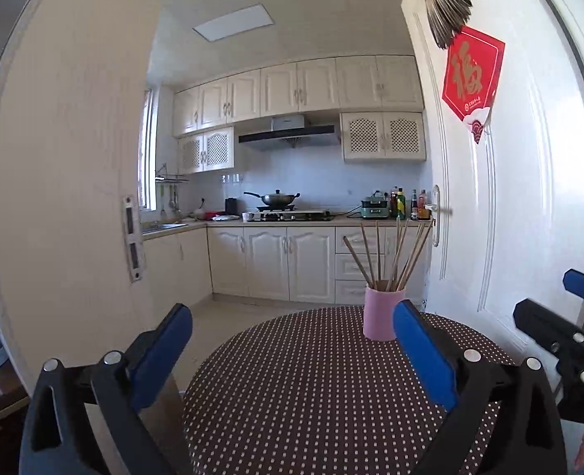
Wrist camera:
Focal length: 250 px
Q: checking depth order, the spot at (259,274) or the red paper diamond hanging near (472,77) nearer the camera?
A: the red paper diamond hanging near (472,77)
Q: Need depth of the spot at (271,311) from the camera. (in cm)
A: around 205.9 centimeters
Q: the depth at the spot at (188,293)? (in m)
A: around 1.966 meters
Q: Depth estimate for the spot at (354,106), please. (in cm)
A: around 186.7 centimeters
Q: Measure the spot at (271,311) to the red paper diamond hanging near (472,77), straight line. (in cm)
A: around 202.7 centimeters
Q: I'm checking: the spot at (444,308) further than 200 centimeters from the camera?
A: no
